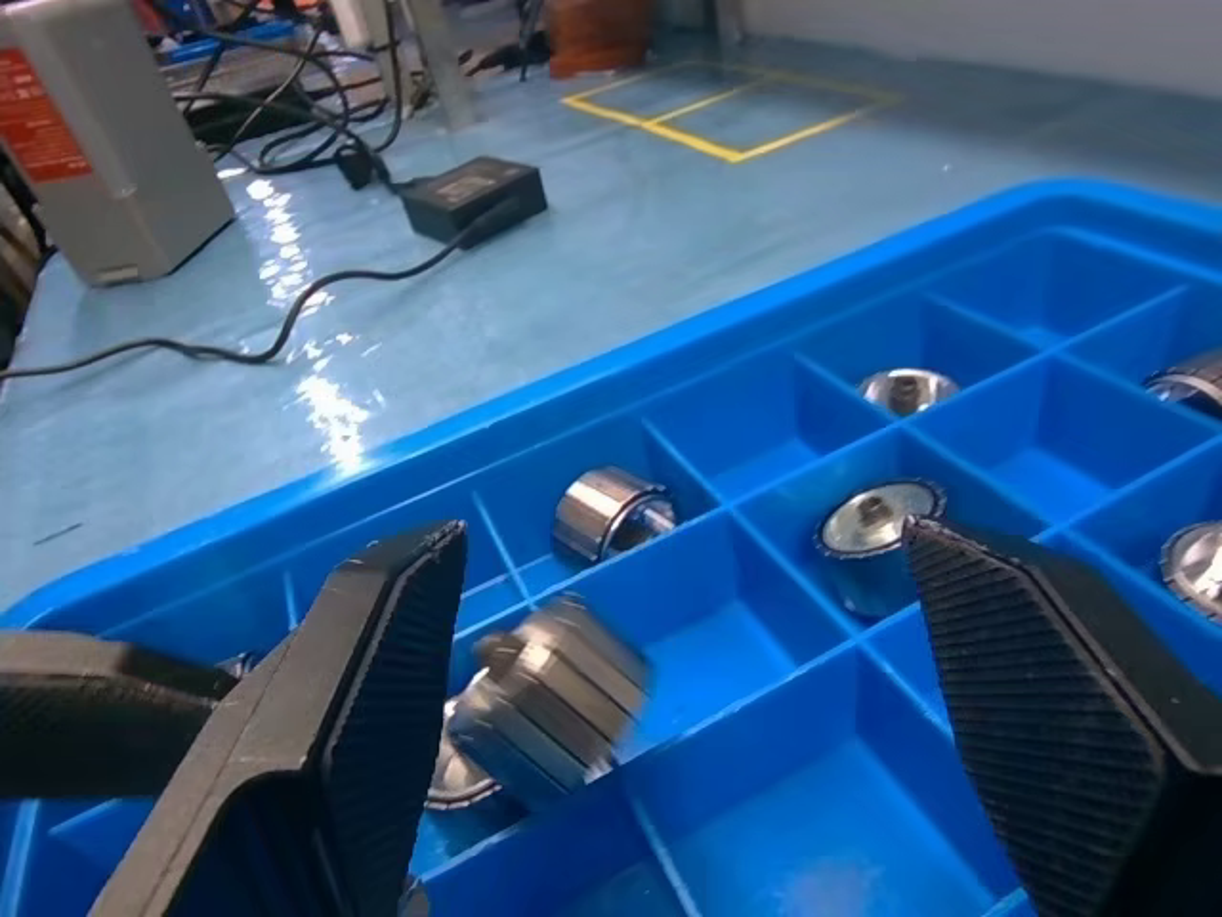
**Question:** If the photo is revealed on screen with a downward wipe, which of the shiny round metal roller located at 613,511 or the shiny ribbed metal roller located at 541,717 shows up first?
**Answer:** the shiny round metal roller

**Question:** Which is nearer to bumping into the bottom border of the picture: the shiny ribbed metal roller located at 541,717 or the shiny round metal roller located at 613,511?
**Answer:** the shiny ribbed metal roller

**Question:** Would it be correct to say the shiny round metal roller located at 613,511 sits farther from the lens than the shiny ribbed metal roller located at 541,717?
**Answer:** yes

